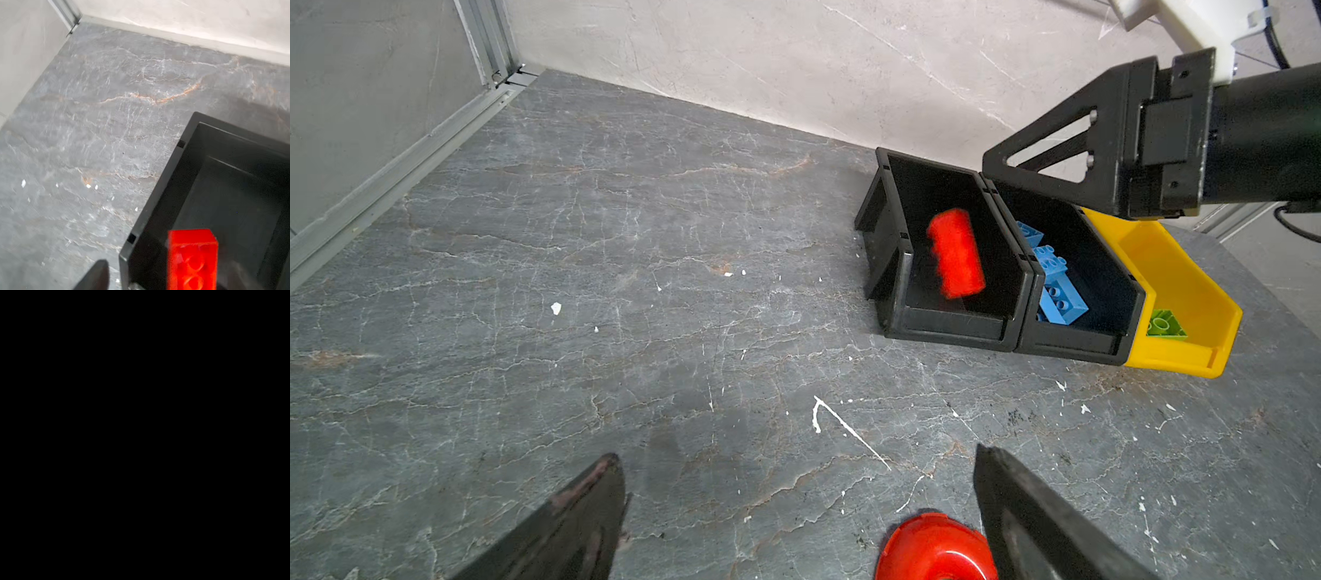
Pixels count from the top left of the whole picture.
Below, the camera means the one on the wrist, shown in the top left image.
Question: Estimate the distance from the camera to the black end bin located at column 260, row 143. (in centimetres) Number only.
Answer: 16.5

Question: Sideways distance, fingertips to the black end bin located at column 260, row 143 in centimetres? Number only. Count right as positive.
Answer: 7.8

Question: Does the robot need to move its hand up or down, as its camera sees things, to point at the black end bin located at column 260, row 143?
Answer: up

